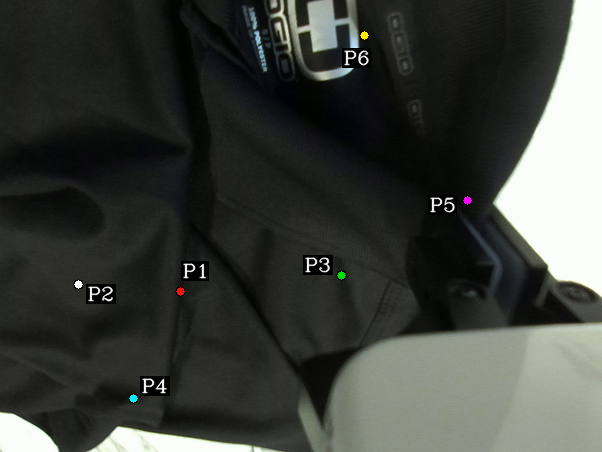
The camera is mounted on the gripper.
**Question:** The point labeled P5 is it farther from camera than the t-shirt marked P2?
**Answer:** no

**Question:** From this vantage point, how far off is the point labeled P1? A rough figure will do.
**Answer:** around 22 centimeters

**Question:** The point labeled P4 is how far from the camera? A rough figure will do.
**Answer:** around 25 centimeters

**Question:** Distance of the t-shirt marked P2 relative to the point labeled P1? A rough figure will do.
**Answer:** around 5 centimeters

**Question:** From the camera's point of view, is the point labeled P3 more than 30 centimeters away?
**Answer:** no

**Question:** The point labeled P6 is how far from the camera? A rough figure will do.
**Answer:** around 16 centimeters

